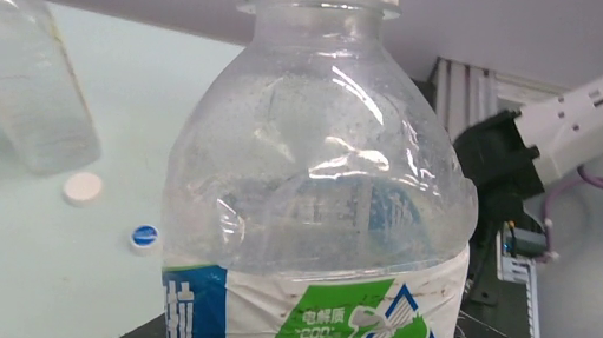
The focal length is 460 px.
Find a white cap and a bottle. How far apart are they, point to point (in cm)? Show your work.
White cap: pixel (84, 186), depth ≈ 50.6 cm
Bottle: pixel (2, 33), depth ≈ 39.2 cm
Offset across the image ≈ 12.0 cm
Depth offset = 50.6 - 39.2 = 11.4 cm
Total distance = √(offset across the image² + depth offset²) = √(12.0² + 11.4²) = 16.6 cm
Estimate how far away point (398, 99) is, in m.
0.09
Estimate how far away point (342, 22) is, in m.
0.09
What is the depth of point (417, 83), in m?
0.71
